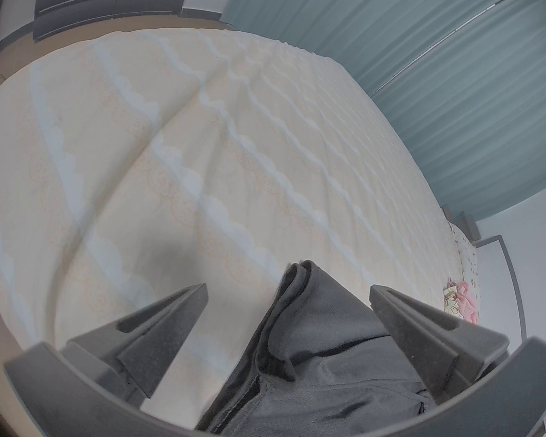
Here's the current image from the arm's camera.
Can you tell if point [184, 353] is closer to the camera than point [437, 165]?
yes
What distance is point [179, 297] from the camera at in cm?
about 7.6 cm
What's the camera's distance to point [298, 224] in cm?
about 17.5 cm
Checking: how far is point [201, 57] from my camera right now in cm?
about 17.2 cm
